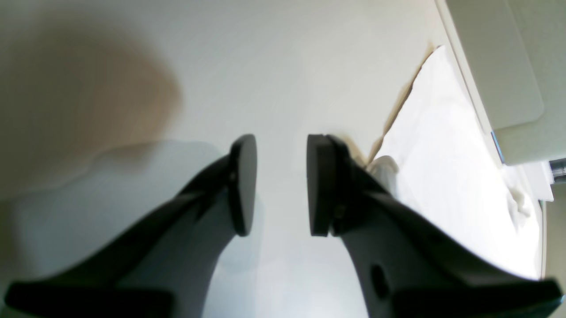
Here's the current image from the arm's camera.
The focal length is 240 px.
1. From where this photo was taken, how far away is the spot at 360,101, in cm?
24.6
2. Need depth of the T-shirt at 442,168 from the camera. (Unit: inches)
13.1
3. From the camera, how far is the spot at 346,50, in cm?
25.0
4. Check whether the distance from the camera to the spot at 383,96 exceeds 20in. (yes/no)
No.
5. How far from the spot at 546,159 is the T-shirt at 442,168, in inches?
14.4
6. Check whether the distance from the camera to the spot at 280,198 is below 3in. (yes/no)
No.
